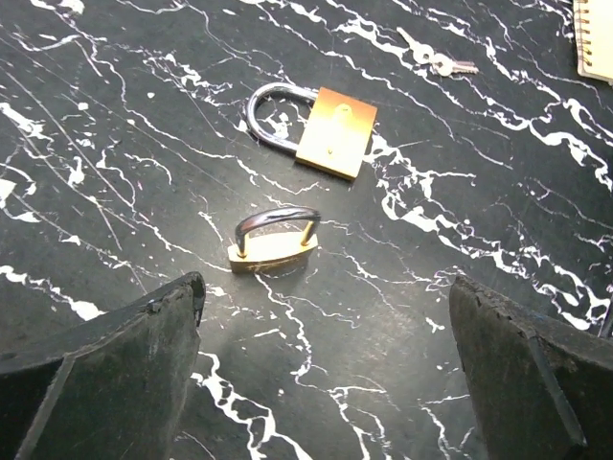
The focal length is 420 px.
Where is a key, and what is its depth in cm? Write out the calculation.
Location: (446, 66)
Opposite edges: (431, 61), (471, 73)
Size in the image = sqrt((471 - 431)^2 + (73 - 61)^2) = 42 px
True size: about 4.0 cm
Depth = focal length * true size / size in the image = 420 * 4.0 / 42 = 40.0 cm
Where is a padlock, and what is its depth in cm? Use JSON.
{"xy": [330, 148], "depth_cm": 32.3}
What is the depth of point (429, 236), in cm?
33.7
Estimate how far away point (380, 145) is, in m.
0.349
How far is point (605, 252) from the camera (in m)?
0.368
